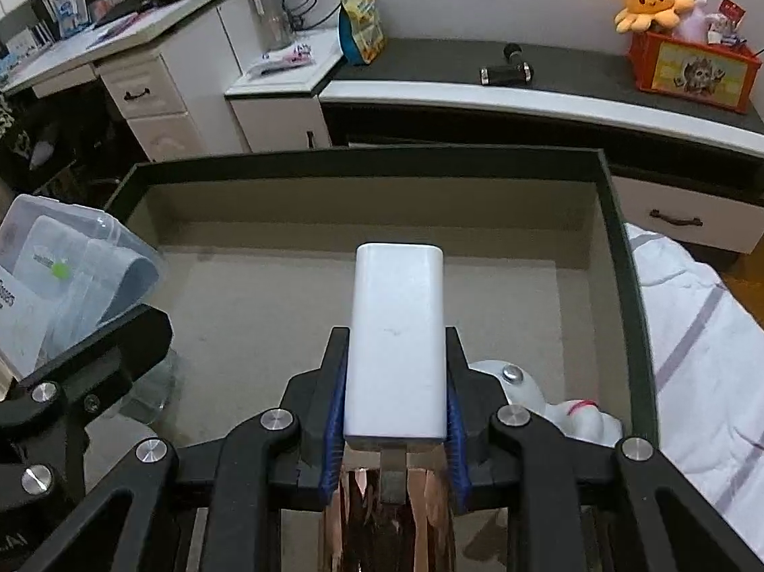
Tell me how wide the white block @ (397, 366) is.
A. 0.1 inches
B. 0.2 inches
C. 0.9 inches
D. 0.4 inches
C.
Guess how far the orange plush is from the lens.
A. 15.9 inches
B. 27.4 inches
B.
What is the depth value of the white block @ (397, 366)?
A. 3.7 inches
B. 2.0 inches
C. 1.1 inches
D. 6.9 inches
A.
Give the depth of the copper cup relative to the camera.
A. 3.2 inches
B. 6.5 inches
A.
